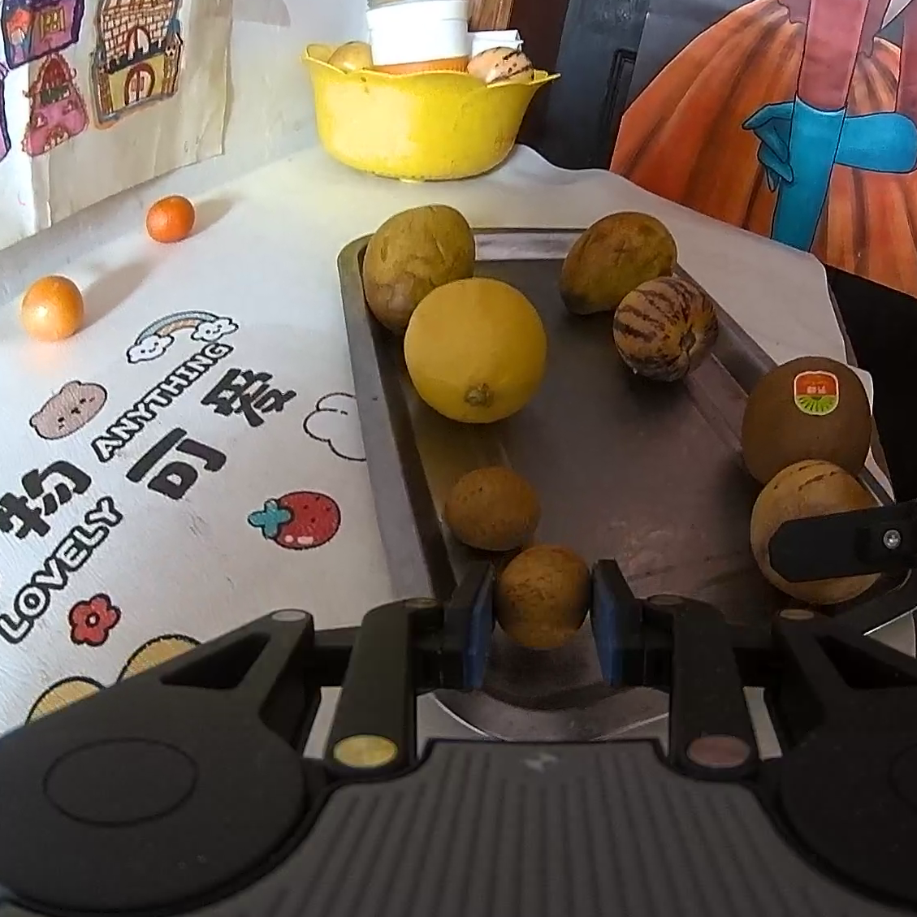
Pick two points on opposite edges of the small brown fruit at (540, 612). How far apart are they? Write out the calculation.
True size ~ 2.6 cm
Edge pixels: (539, 650), (544, 544)
Size in the image = sqrt((544 - 539)**2 + (650 - 544)**2) = 106 px
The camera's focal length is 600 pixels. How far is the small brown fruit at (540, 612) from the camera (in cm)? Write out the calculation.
Depth = focal length * true size / size in the image = 600 * 2.6 / 106 = 14.7 cm
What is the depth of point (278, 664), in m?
0.076
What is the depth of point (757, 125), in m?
0.694
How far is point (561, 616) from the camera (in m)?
0.138
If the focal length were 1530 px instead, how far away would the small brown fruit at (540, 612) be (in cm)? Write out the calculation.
Depth = focal length * true size / size in the image = 1530 * 2.6 / 106 = 37.5 cm
